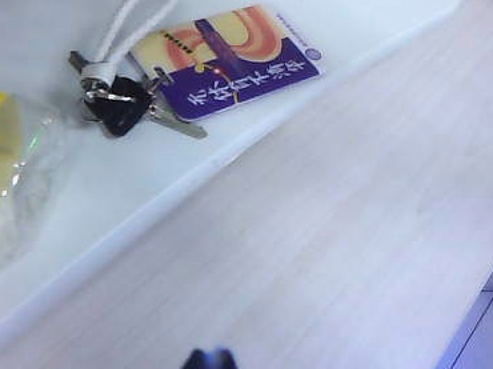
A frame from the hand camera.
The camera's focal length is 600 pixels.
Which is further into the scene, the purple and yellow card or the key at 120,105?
The purple and yellow card.

